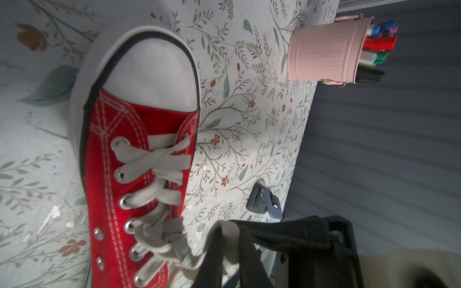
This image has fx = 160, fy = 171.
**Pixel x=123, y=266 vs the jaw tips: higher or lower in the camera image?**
In the camera image, pixel x=123, y=266 appears lower than the jaw tips.

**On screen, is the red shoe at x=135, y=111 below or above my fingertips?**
In the picture, the red shoe at x=135, y=111 is above the fingertips.

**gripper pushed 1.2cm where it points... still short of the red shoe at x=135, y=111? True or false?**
True.

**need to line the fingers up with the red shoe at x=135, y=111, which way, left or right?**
For the red shoe at x=135, y=111, it's left.

